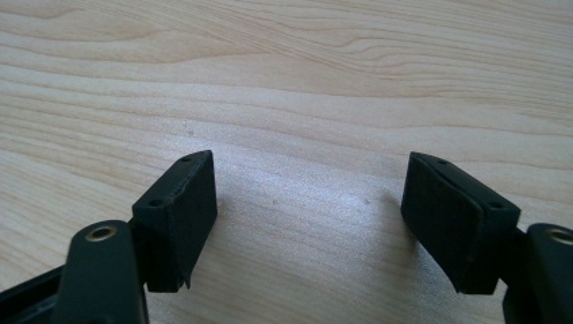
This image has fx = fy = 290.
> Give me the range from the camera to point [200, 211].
roughly 79 millimetres
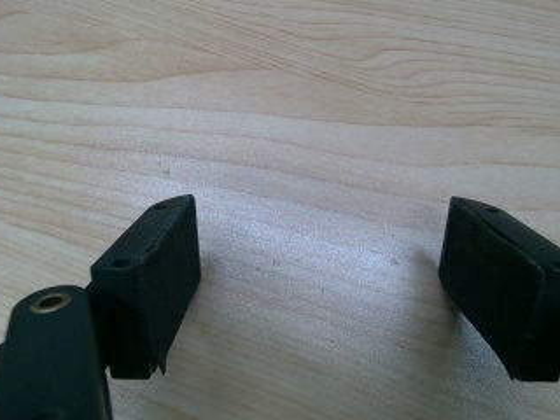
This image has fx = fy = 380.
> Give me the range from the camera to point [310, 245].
roughly 108 millimetres
